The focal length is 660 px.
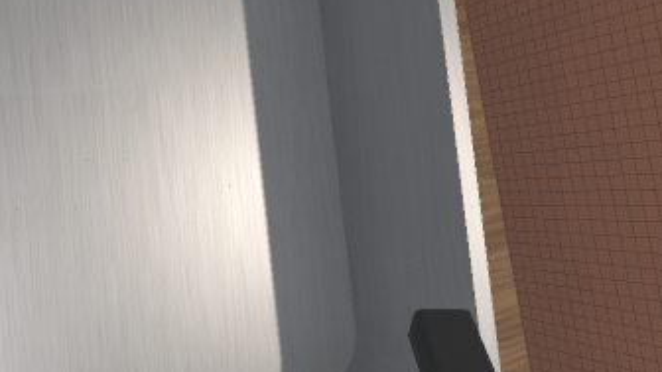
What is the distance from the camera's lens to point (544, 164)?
755 millimetres

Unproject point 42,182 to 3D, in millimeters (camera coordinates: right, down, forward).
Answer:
(-106, -1, 230)

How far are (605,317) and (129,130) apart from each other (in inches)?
24.07

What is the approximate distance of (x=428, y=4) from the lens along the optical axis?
226 millimetres

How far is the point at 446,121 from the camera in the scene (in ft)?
0.74

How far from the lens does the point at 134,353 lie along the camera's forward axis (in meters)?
0.25

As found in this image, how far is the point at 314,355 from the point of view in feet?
0.93

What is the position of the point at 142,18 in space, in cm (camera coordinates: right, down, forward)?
(-7.4, -6.6, 25.0)

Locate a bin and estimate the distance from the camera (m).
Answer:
[95,130], 0.240 m

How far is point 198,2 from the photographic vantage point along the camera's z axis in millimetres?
261

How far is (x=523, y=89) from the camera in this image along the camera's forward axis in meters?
0.76

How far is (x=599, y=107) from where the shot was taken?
2.242 ft
